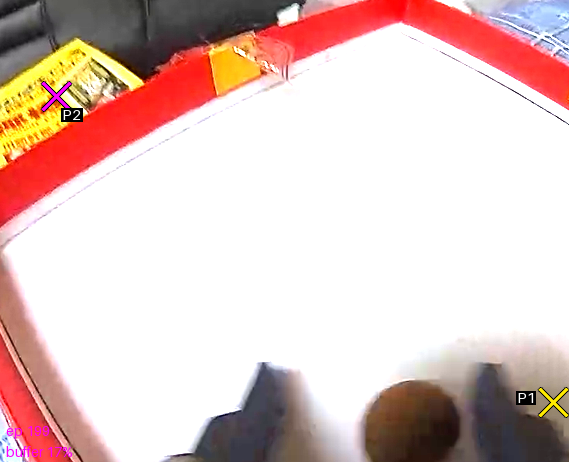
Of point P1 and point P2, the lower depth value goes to point P1.
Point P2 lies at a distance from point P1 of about 76 centimeters.
